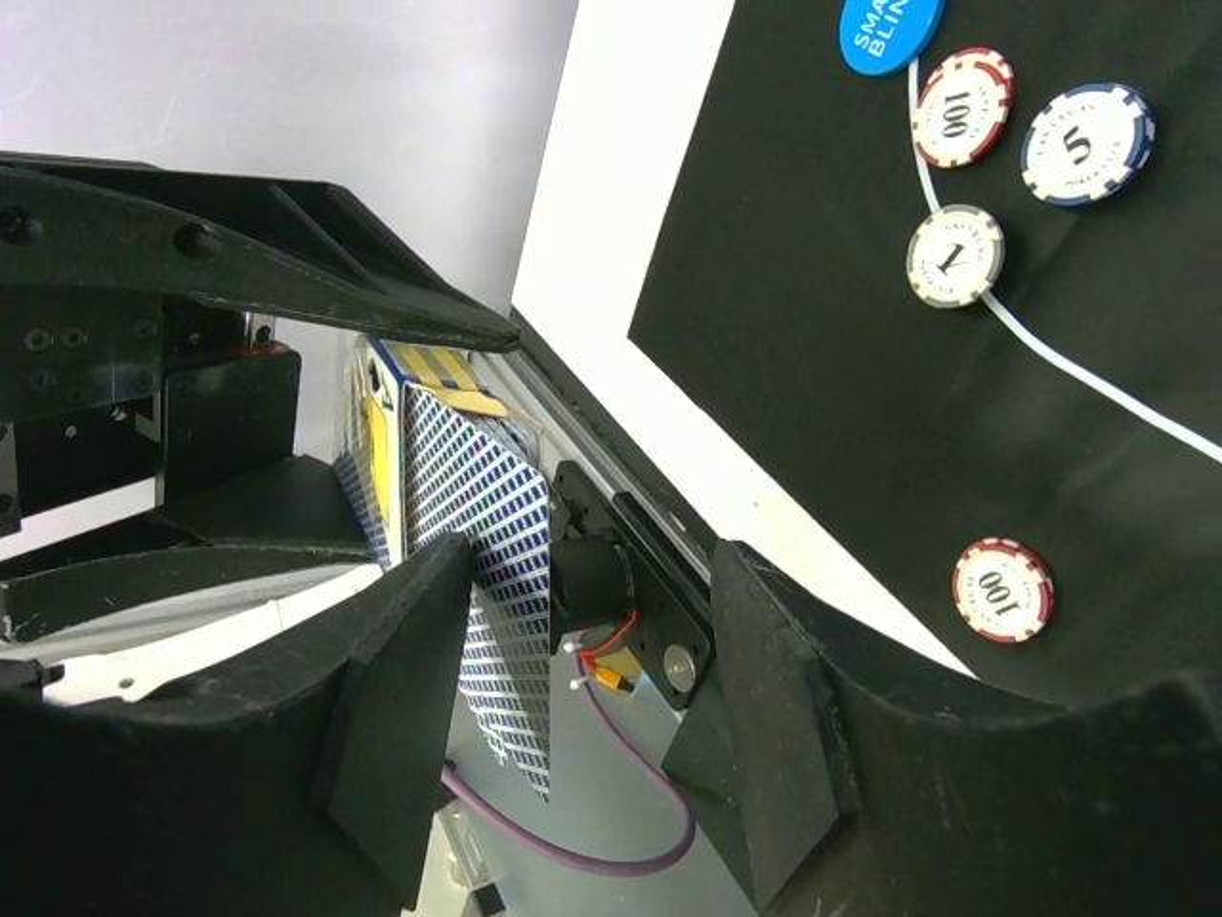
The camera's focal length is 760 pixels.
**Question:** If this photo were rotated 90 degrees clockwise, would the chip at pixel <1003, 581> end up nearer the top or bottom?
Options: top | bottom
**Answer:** bottom

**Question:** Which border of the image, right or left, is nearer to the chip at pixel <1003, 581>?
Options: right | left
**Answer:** right

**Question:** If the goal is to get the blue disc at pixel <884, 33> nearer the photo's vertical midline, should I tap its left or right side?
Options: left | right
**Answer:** right

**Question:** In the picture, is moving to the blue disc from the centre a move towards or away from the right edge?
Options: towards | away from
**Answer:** towards

